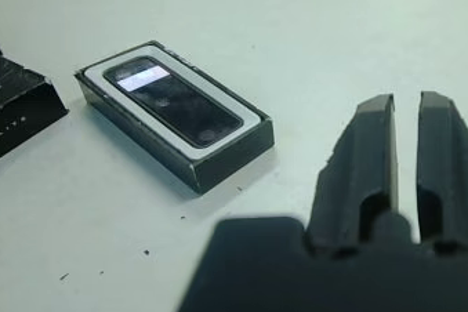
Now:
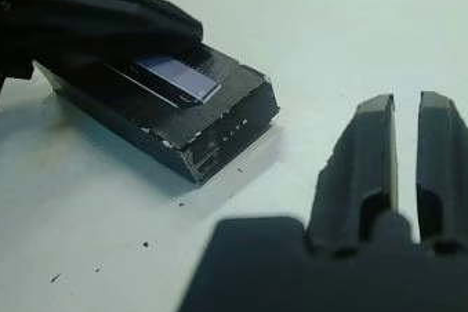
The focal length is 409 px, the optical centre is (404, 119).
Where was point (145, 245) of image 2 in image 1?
[146, 252]
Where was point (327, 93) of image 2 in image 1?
[333, 119]
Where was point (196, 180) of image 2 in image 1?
[202, 195]
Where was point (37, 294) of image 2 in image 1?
[47, 292]
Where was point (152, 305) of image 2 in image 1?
out of view
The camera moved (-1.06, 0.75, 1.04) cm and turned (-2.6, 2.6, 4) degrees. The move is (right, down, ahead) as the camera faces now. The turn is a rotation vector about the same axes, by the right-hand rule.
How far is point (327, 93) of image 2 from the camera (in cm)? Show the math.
In image 1: (333, 119)
Lens distortion: small
Corrected for the turn = (333, 119) rotated by (2.6, -2.6, -4) degrees = (313, 106)
Shift in x = 313 - 327 = -14 px
Pixels from centre = 313 - 404 = -91 px
Depth = (focal length * move right - pixels from centre * move ahead) / shift = (409 * (-1.06) - (-91) * 1.04) / (-14) = (-433.54 - (-94.64)) / (-14) = -338.9 / (-14) = 24.2 cm
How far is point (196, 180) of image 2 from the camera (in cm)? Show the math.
In image 1: (202, 195)
Lens distortion: small
Corrected for the turn = (202, 195) rotated by (2.6, -2.6, -4) degrees = (185, 192)
Shift in y = 192 - 180 = 12 px
Pixels from centre = 192 - 119 = 73 px
Depth = (focal length * move down - pixels from centre * move ahead) / shift = (409 * 0.75 - 73 * 1.04) / 12 = (306.75 - 75.92) / 12 = 230.83 / 12 = 19.2 cm
